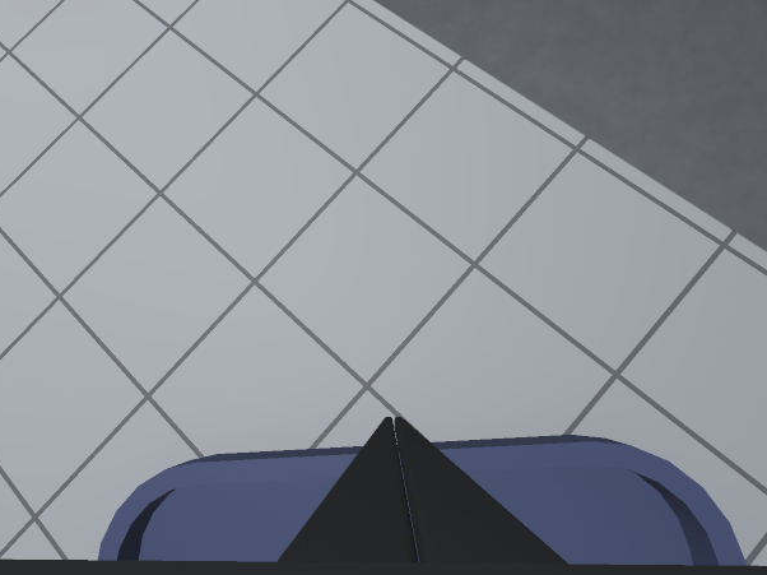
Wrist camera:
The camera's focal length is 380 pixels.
TCP line-up move for the surface at (649, 367): Right by 76 mm and up by 14 mm
the surface at (175, 458) L/R of the gripper: Left
the surface at (616, 198) offset from the fingertips along pointing direction: 26 mm
the surface at (616, 198) horizontal side vs hand: Right
remaining fingertip advance to the surface at (649, 367): 7 mm
